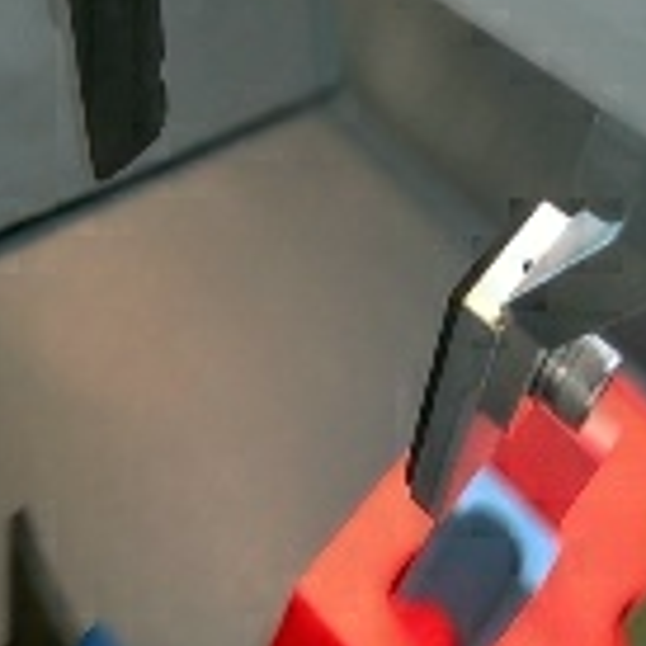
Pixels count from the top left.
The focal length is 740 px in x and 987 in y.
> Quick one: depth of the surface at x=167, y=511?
34.3 centimetres.
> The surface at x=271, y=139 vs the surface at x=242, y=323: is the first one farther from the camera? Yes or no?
Yes.
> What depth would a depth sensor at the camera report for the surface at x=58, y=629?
23.2 centimetres.
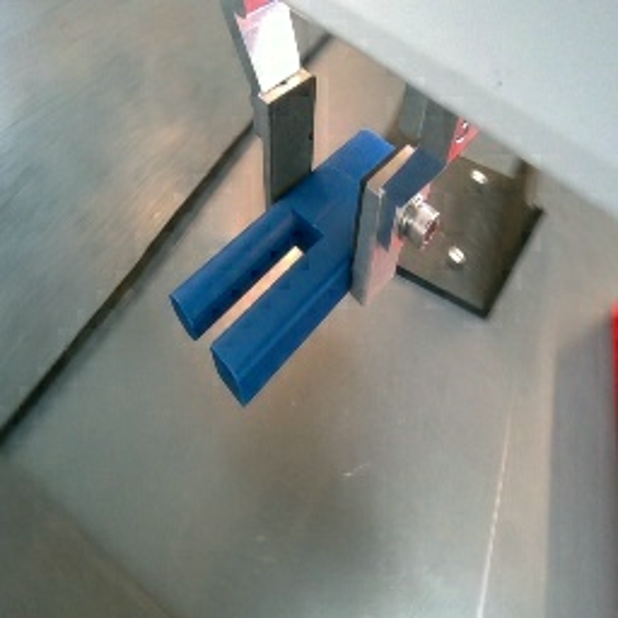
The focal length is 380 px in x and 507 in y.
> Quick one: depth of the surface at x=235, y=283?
14.1 centimetres.
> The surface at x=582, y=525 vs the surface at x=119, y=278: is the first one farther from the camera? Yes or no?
No.
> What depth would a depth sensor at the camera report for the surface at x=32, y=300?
21.7 centimetres.
